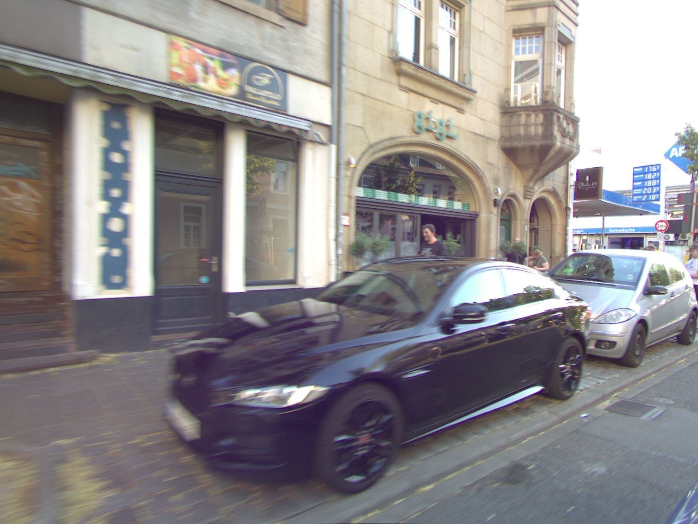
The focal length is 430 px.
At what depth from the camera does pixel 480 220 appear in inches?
442

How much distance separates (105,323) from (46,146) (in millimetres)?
2605

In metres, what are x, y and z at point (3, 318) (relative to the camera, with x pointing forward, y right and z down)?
(5.58, -4.25, 0.67)

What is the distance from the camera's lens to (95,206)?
5.69 meters

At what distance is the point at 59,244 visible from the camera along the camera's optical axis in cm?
619

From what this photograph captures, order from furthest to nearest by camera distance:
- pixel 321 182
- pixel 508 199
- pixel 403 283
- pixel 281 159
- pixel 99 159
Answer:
1. pixel 508 199
2. pixel 281 159
3. pixel 321 182
4. pixel 99 159
5. pixel 403 283

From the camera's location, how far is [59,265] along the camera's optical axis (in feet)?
20.4

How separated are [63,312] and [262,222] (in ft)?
12.9

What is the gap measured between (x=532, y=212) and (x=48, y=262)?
13.1 m

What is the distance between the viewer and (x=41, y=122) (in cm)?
622

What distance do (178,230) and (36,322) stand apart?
20.8ft

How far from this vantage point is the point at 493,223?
1122 centimetres

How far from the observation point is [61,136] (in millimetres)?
6169

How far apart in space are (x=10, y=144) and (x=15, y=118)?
353 mm

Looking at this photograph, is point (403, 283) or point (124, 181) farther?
point (124, 181)

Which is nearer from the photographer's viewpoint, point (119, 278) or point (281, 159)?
point (119, 278)

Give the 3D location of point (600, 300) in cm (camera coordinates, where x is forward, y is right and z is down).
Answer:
(588, 352, 52)

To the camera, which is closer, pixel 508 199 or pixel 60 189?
pixel 60 189

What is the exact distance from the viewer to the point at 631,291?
21.1 feet

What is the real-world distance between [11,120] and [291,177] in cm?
402

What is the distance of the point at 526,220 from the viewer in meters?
12.3

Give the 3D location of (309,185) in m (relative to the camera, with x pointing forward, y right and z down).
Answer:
(7.68, -0.68, -1.30)

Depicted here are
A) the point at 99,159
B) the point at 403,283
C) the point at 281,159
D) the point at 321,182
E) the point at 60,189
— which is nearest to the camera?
the point at 403,283
